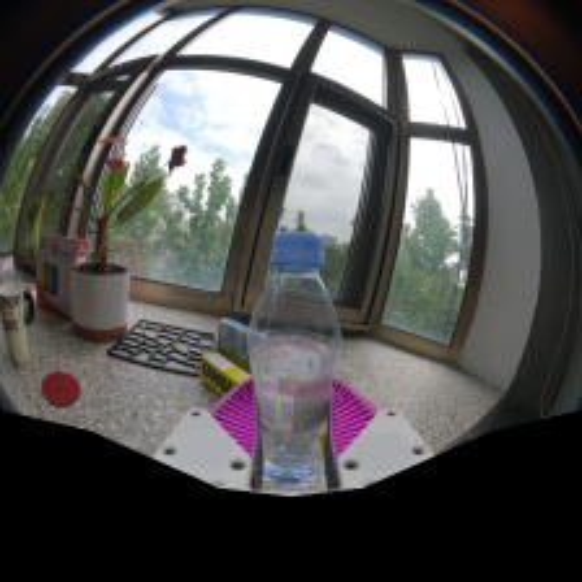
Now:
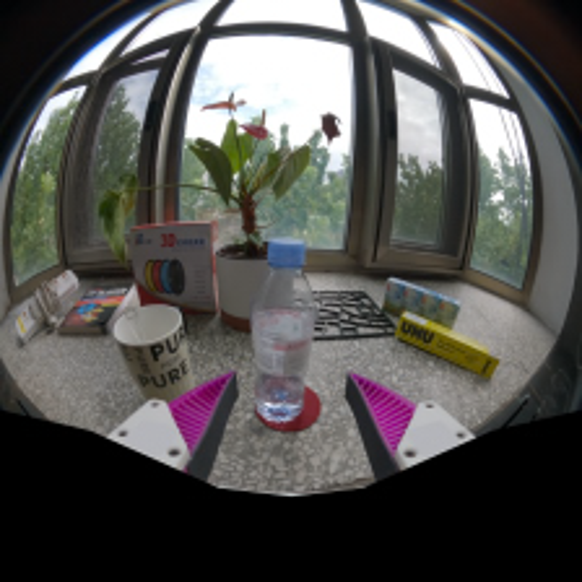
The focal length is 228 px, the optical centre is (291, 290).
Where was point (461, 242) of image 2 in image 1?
[365, 294]
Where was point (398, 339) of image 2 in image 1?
[202, 382]
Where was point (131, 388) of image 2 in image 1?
out of view
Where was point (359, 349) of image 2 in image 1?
[149, 378]
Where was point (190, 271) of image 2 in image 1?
[61, 278]
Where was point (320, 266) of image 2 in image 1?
[193, 305]
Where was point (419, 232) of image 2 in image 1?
hidden
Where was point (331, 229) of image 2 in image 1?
[209, 270]
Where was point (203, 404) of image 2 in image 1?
on the gripper
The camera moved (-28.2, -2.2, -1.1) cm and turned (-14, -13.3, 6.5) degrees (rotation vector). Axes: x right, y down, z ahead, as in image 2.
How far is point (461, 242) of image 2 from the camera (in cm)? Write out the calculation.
Same point in image 1: (365, 294)
Lens distortion: too large to triangulate
Depth by eye ~ 81.4 cm
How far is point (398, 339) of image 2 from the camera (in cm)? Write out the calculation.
Same point in image 1: (202, 382)
Lens distortion: too large to triangulate
Depth by eye ~ 44.1 cm
